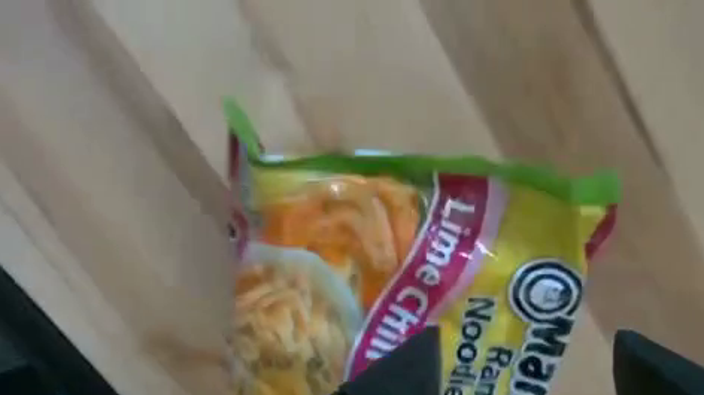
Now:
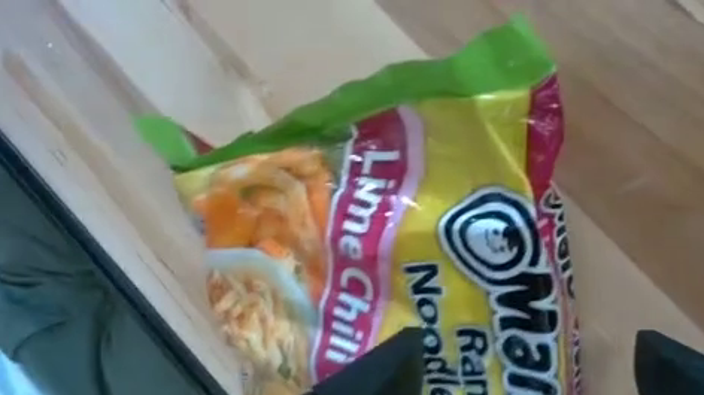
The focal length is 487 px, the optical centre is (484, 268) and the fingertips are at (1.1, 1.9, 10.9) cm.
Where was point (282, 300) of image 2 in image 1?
[327, 301]
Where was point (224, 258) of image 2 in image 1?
[284, 256]
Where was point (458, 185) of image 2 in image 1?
[530, 246]
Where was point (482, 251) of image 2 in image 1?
[537, 298]
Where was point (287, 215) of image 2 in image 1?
[361, 233]
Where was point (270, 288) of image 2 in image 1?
[313, 289]
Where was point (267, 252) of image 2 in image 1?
[325, 258]
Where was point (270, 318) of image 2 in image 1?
[305, 314]
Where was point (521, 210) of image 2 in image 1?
[576, 282]
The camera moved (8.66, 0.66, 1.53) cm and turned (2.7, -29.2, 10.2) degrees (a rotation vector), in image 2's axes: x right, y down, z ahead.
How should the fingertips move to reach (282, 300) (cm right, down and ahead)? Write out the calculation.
Match in image 1: (327, 301)
Lens distortion: small
With the camera's turn undone = (327, 301) rotated by (-2.7, 29.2, -10.2) degrees = (590, 328)
Parallax in x = 590 - 282 = 308 px
Pixels from centre = 590 - 484 = 106 px
Depth = (focal length · move right - pixels from centre · move ahead) / parallax = (487 · 8.66 - 106 · 1.53) / 308 = (4217.42 - 162.18) / 308 = 4055.24 / 308 = 13.2 cm
Right of the camera = (x - centre x) · depth / focal length = (282 - 484) · 13.2 / 487 = -5.5 cm
Down from the camera = (y - centre y) · depth / focal length = (300 - 268) · 13.2 / 487 = 0.9 cm
Offset = (right, down, depth) - fingertips = (-5.5, 0.9, 13.2) - (1.1, 1.9, 10.9) = (-6.6, -1.0, 2.3) cm
Between the fingers? no
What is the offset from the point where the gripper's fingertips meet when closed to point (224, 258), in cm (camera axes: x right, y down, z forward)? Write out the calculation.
Match in image 1: (284, 256)
Lens distortion: small
With the camera's turn undone = (284, 256) rotated by (-2.7, 29.2, -10.2) degrees = (544, 291)
Parallax in x = 544 - 224 = 320 px
Pixels from centre = 544 - 484 = 60 px
Depth = (focal length · move right - pixels from centre · move ahead) / parallax = (487 · 8.66 - 60 · 1.53) / 320 = (4217.42 - 91.8) / 320 = 4125.62 / 320 = 12.9 cm
Right of the camera = (x - centre x) · depth / focal length = (224 - 484) · 12.9 / 487 = -6.9 cm
Down from the camera = (y - centre y) · depth / focal length = (258 - 268) · 12.9 / 487 = -0.3 cm
Offset = (right, down, depth) - fingertips = (-6.9, -0.3, 12.9) - (1.1, 1.9, 10.9) = (-8.0, -2.2, 2.0) cm
Between the fingers? no
